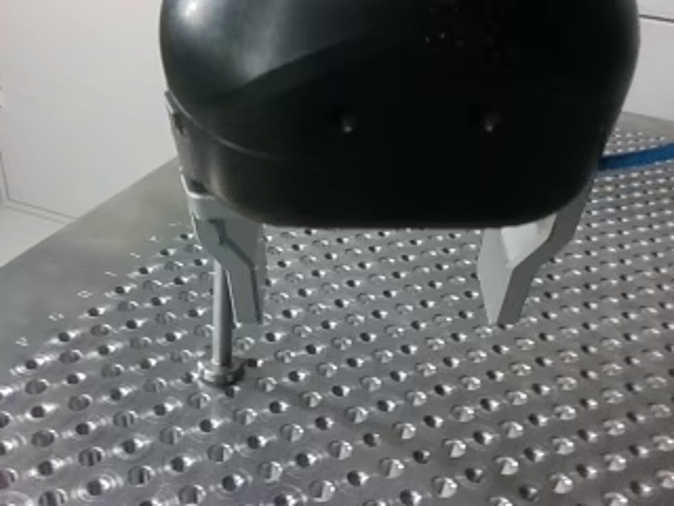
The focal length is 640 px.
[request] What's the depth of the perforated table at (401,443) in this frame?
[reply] Approximately 248 mm.
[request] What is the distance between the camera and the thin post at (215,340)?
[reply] Approximately 260 mm.
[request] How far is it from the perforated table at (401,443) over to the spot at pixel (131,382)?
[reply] Approximately 112 mm.
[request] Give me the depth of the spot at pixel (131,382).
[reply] Approximately 260 mm.
